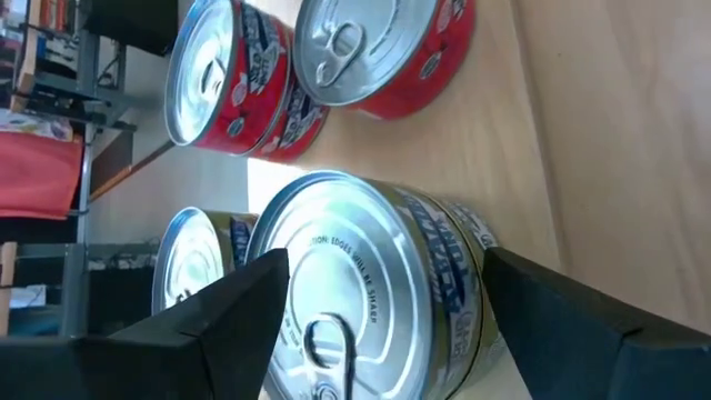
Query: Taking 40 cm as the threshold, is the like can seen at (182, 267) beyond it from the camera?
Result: no
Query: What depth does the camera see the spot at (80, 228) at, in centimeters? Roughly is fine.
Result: approx. 363 cm
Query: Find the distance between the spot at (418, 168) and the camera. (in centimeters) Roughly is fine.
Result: approx. 17 cm
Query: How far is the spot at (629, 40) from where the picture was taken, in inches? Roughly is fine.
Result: approx. 6 in
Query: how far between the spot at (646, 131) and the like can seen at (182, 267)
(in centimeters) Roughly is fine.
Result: approx. 22 cm
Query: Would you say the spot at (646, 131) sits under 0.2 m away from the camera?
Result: yes
